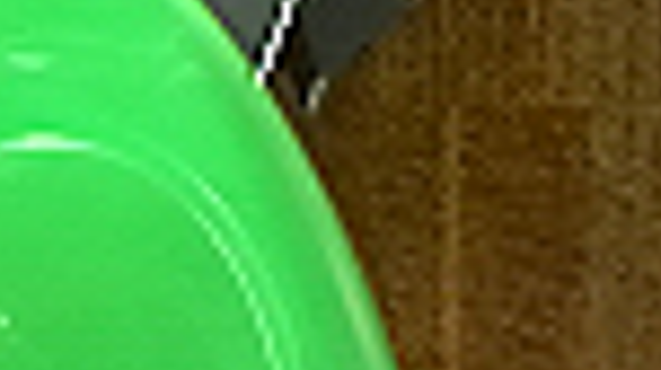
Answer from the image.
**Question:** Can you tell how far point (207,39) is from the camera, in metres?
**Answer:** 0.127

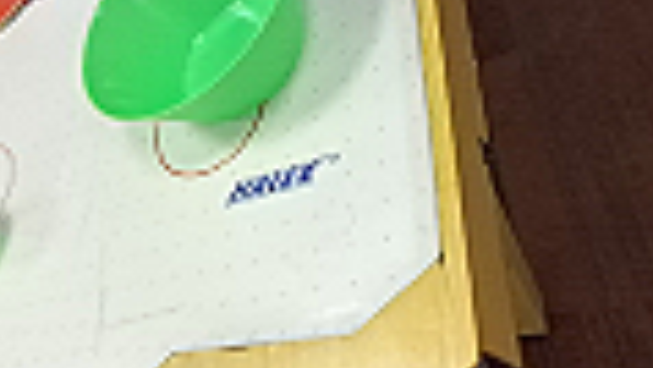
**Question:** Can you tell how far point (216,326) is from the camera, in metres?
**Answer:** 0.318

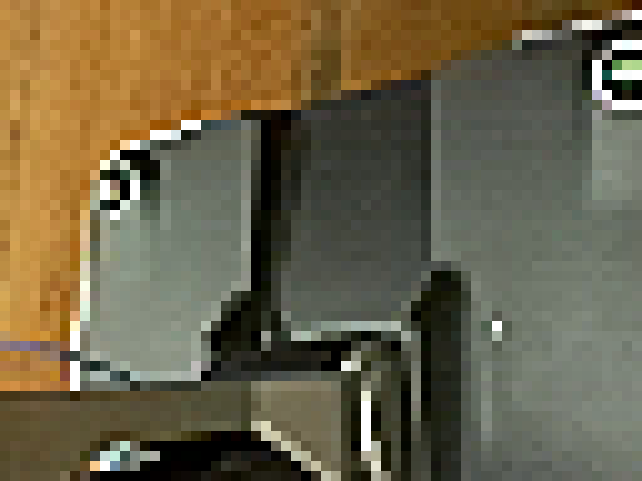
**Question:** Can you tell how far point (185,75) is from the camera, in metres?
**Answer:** 1.316

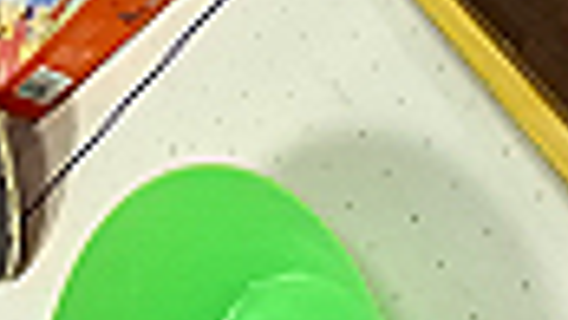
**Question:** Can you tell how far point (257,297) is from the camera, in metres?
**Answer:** 0.292

